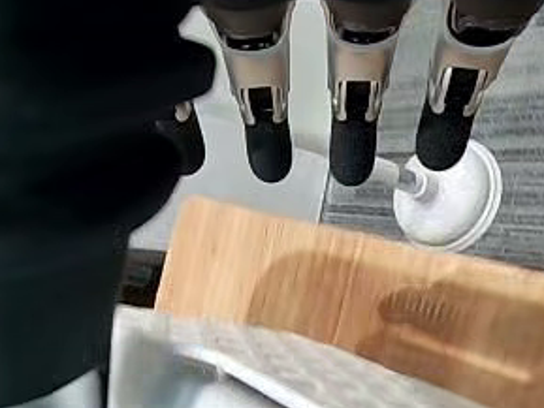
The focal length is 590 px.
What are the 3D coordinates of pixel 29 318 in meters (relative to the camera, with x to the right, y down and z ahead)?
(-0.029, 0.014, 0.071)

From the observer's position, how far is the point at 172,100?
6.9 centimetres

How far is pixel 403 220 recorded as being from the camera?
0.775m

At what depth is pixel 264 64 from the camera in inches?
6.17

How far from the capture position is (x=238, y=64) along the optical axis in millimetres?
155

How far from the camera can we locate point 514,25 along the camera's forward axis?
0.121m

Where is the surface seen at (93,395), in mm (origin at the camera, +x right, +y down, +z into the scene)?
(-26, 28, 83)

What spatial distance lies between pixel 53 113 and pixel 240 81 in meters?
0.110

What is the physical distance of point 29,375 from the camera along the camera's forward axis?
0.073 m

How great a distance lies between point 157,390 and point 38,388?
0.053m

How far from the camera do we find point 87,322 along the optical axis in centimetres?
7.9

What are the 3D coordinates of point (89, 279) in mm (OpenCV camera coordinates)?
(-24, 10, 77)

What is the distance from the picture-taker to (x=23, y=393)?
7.4 centimetres

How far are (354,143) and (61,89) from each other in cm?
14.7

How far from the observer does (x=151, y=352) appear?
13.5 cm
